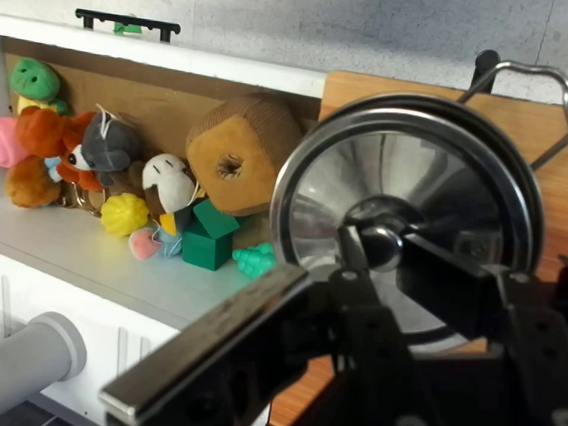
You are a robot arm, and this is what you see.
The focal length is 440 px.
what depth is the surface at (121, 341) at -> 0.304 metres
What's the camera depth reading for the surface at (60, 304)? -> 0.321 metres
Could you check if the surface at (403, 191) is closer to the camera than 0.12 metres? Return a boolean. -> false
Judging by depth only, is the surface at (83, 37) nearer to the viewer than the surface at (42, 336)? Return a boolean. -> true
